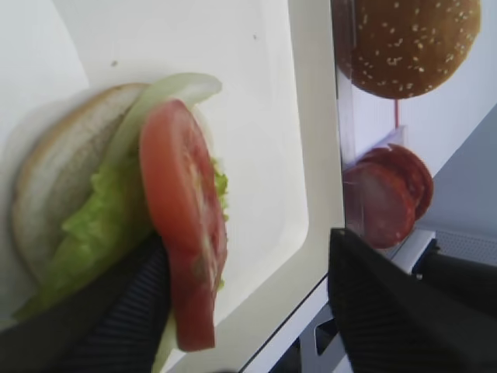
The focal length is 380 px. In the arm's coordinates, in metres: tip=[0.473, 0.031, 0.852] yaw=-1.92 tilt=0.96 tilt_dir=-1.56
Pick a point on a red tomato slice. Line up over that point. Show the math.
Red tomato slice: pixel (182, 224)
Where the gripper would land: (126, 228)
Error right in the picture ≈ -0.023 m, after correcting for the viewing angle (in raw pixels, the point is right of the landing spot)
Error up in the picture ≈ 0.014 m
Picture right, in the arm's axes = (cos(yaw), sin(yaw)) = (cos(-1.92), sin(-1.92)) = (-0.342, -0.940)
Picture up, in the arm's axes = (-sin(yaw), cos(yaw)) = (0.940, -0.342)
Move = error right × picture right + error up × picture up = -0.023 × (-0.342, -0.940) + 0.014 × (0.940, -0.342) = (0.021, 0.017) m
Goal = tip + move = (0.473, 0.031) + (0.021, 0.017) = (0.494, 0.048) m
Distance to move = √(0.021² + 0.017²) = 0.027 m
Lined up already (within 0.02 m)? 0.027 ≥ 0.02, so no
